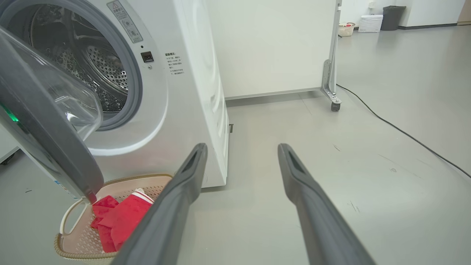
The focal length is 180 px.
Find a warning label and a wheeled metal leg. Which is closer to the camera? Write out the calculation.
Warning label: at (118, 11), depth ≈ 32.9 cm
Wheeled metal leg: at (326, 90), depth ≈ 101.2 cm
Comparison: 32.9 < 101.2
Closer to the camera: warning label
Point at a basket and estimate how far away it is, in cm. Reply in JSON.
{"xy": [77, 244], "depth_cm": 42.5}
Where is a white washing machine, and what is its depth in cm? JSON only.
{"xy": [131, 45], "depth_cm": 36.5}
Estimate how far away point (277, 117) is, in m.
0.98
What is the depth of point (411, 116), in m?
0.83
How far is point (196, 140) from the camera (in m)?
0.49
